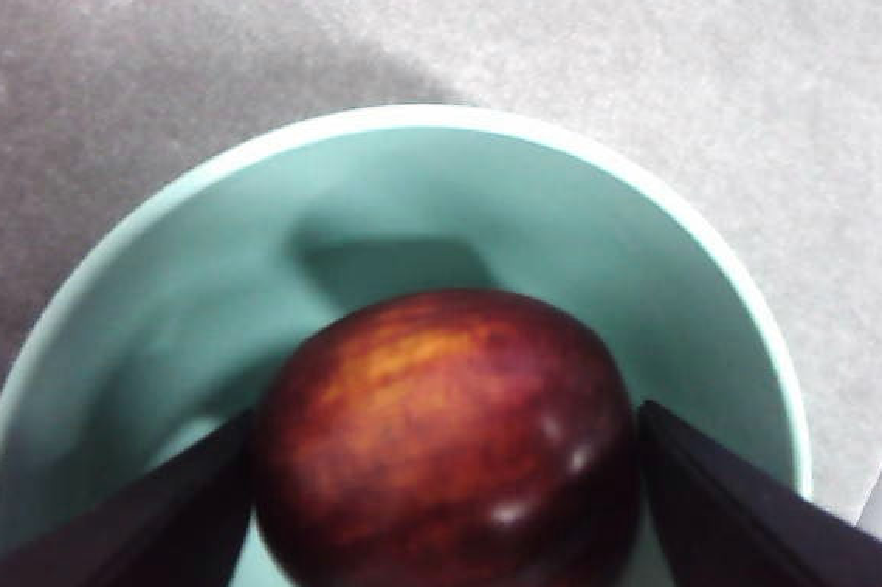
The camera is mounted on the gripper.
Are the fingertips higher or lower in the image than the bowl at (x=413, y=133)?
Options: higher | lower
lower
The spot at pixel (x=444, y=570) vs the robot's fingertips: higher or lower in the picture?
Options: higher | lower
lower
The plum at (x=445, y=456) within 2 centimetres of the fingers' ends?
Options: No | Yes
No
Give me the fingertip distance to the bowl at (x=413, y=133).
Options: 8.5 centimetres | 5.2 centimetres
5.2 centimetres
